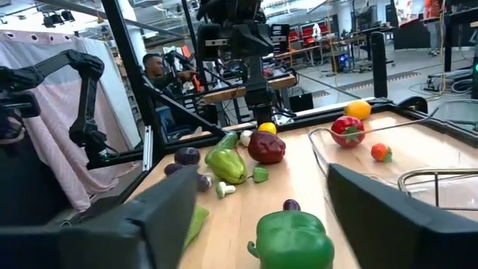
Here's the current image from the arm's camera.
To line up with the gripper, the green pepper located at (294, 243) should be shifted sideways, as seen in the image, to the left.
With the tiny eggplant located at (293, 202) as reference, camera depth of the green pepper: closer.
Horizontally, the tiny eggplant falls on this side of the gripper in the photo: right
